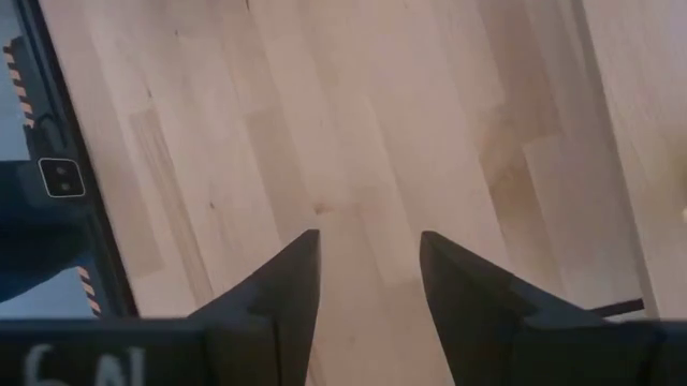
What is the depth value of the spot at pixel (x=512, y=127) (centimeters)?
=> 37.2
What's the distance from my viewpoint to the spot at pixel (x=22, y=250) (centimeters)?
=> 37.2
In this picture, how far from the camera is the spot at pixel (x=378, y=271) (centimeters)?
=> 38.3
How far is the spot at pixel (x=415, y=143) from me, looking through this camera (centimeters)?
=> 37.7
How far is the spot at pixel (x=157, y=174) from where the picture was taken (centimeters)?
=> 39.1
